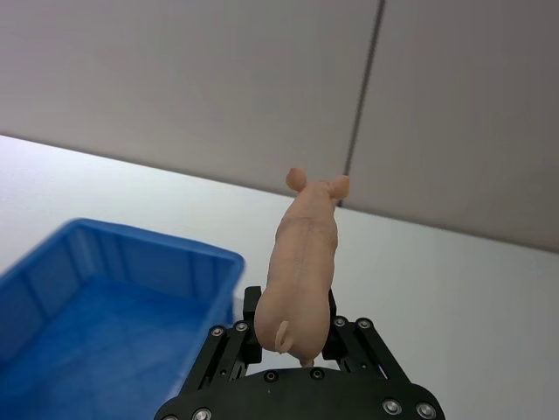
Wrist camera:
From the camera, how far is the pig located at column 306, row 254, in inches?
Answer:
Estimated at 5.9 inches.
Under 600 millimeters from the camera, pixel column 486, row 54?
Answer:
yes
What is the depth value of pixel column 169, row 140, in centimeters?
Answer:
Estimated at 54.3 centimeters.
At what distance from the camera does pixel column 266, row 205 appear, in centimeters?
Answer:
50.2 centimeters, roughly.
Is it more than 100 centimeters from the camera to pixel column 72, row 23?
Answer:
no
